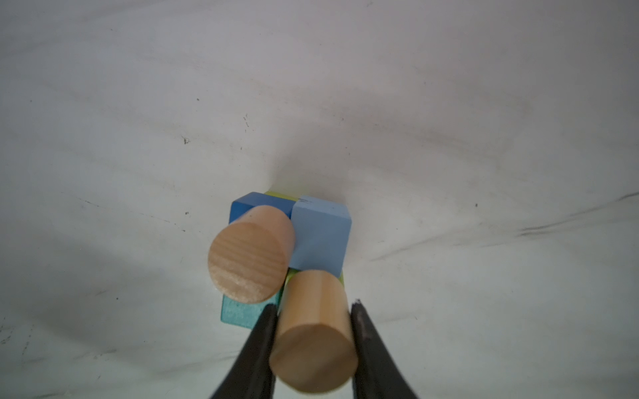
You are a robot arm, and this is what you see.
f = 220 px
depth at the spot at 488,163:
15 cm
camera-to-spot at 336,370 distance:
8 cm
the spot at 80,67 / the spot at 488,163 distance:
31 cm
the spot at 209,18 distance to camera:
16 cm
the spot at 548,313 to the spot at 106,55 straight line:
37 cm
the spot at 548,313 camera range:
16 cm
